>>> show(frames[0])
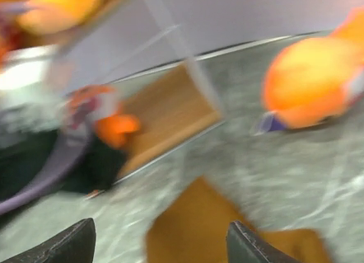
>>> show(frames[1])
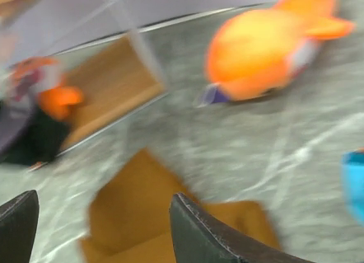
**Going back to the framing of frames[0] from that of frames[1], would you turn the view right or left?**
Left.

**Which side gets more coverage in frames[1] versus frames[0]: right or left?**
Right.

